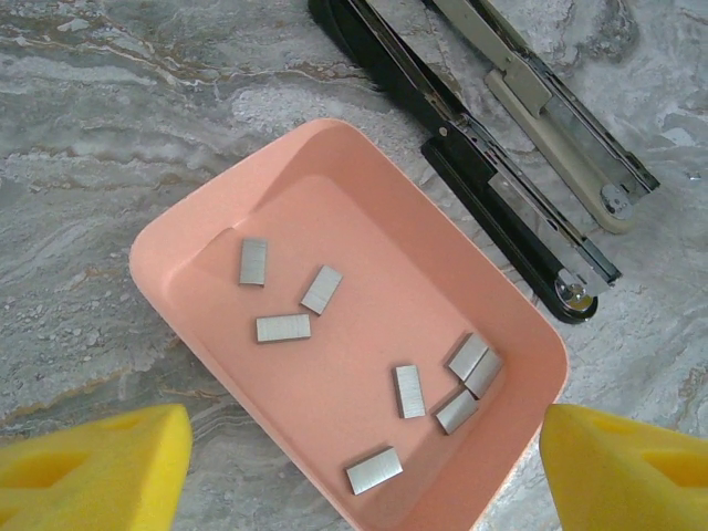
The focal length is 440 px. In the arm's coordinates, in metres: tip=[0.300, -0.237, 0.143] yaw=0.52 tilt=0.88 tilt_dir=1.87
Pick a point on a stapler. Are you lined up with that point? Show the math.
Stapler: pixel (561, 264)
Where the gripper would land, going straight down: (297, 442)
Gap right in the image ≈ 0.154 m
Gap up in the image ≈ 0.101 m
Image right, in the arm's axes = (cos(yaw), sin(yaw)) = (cos(0.52), sin(0.52)) = (0.868, 0.497)
Image up, in the arm's axes = (-sin(yaw), cos(yaw)) = (-0.497, 0.868)
Move = gap right * image right + gap up * image up = 0.154 * (0.868, 0.497) + 0.101 * (-0.497, 0.868) = (0.083, 0.164) m
Goal = tip + move = (0.300, -0.237) + (0.083, 0.164) = (0.383, -0.073) m
Distance to move = sqrt(0.083^2 + 0.164^2) = 0.184 m
Lined up (within 0.02 m)? 0.184 >= 0.02, so no
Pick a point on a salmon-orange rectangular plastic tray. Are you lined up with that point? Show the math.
Salmon-orange rectangular plastic tray: pixel (330, 204)
Where the gripper would land, going straight down: (297, 442)
Gap right in the image ≈ 0.011 m
Gap up in the image ≈ 0.128 m
Image right, in the arm's axes = (cos(yaw), sin(yaw)) = (cos(0.52), sin(0.52)) = (0.868, 0.497)
Image up, in the arm's axes = (-sin(yaw), cos(yaw)) = (-0.497, 0.868)
Move = gap right * image right + gap up * image up = 0.011 * (0.868, 0.497) + 0.128 * (-0.497, 0.868) = (-0.054, 0.117) m
Goal = tip + move = (0.300, -0.237) + (-0.054, 0.117) = (0.246, -0.120) m
Distance to move = sqrt((-0.054)^2 + 0.117^2) = 0.129 m
Lined up (within 0.02 m)? 0.129 >= 0.02, so no
